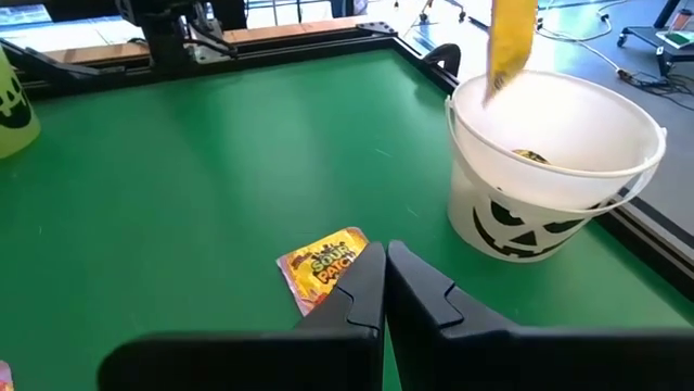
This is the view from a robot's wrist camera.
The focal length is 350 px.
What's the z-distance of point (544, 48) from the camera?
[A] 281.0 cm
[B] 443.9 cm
[A] 281.0 cm
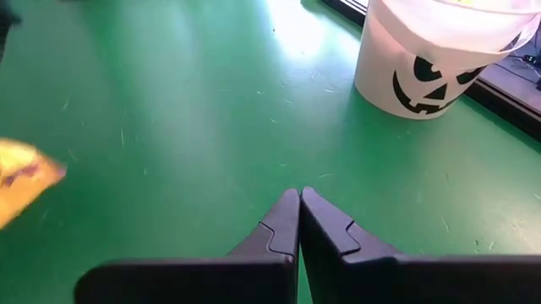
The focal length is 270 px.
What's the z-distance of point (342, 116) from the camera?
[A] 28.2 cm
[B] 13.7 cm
[A] 28.2 cm
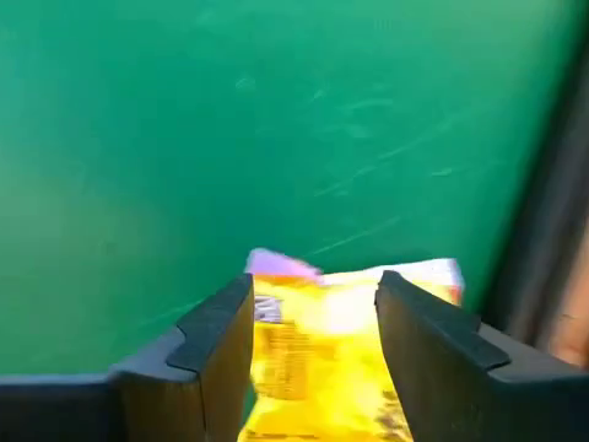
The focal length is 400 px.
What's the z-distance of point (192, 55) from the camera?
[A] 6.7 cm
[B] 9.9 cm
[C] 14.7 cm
[C] 14.7 cm
